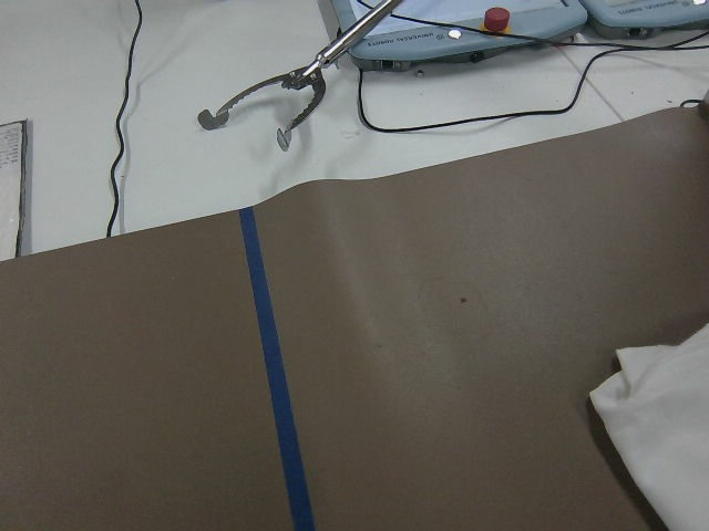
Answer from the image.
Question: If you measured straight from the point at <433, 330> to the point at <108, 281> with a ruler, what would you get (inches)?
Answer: 8.4

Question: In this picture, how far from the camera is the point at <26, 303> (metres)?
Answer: 0.332

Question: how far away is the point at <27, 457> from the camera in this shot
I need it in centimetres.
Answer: 27.5

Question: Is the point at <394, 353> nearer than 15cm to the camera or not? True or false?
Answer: False.

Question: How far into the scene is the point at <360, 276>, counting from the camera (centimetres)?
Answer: 33.2

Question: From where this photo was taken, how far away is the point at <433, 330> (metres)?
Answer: 0.307

